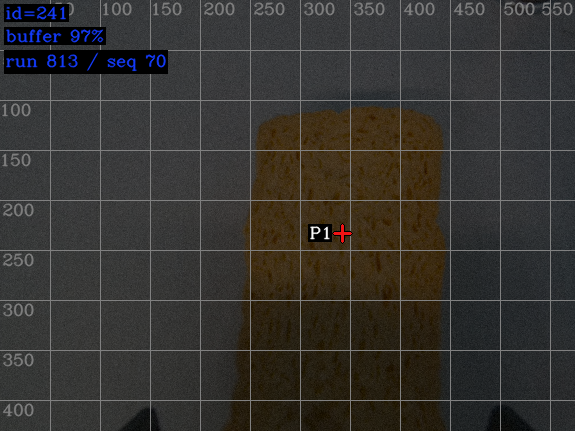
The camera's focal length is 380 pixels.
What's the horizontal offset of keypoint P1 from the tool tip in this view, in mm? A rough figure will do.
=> 7 right
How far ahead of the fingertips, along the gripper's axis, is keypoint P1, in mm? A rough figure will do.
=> 27
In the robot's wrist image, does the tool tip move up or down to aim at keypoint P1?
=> up
